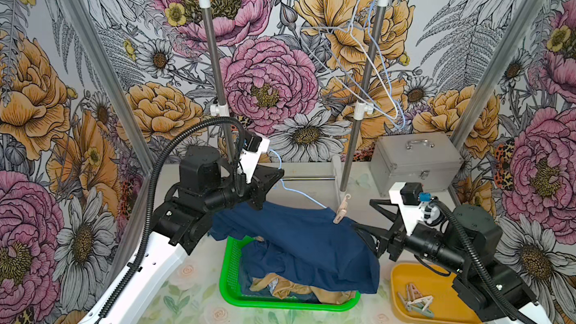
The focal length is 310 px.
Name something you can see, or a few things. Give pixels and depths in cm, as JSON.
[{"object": "tan t-shirt", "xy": [280, 289], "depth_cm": 80.4}, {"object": "pink clothespin on blue shirt", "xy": [414, 292], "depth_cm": 88.7}]
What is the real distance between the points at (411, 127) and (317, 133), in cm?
35.1
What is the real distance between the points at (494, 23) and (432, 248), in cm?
74.9
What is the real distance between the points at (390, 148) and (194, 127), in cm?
80.8
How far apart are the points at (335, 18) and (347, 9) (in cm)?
3.9
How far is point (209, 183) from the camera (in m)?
0.52
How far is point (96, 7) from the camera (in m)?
0.83
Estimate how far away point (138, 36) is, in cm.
89.2
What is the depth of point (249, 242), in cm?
89.0
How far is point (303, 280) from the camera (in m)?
0.80
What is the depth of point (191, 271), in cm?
94.9
